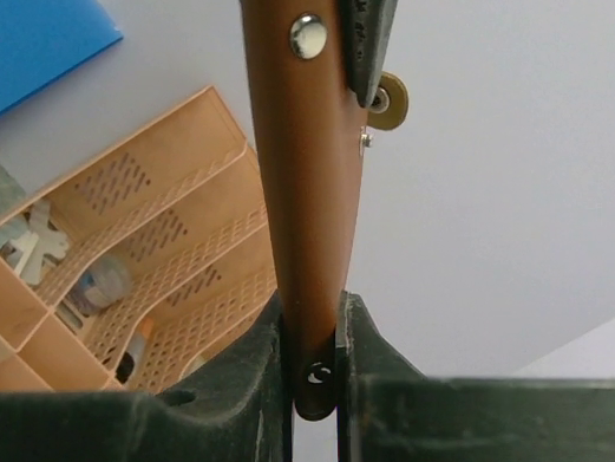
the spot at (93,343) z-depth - 58.6 centimeters
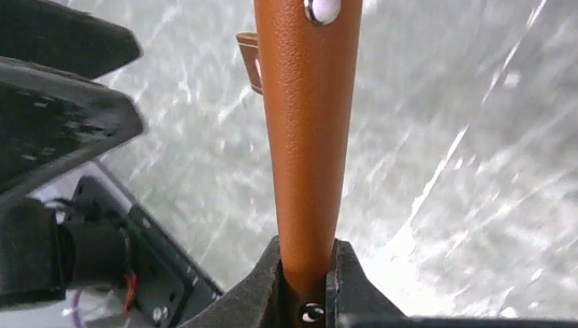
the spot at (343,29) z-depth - 7.7 centimeters
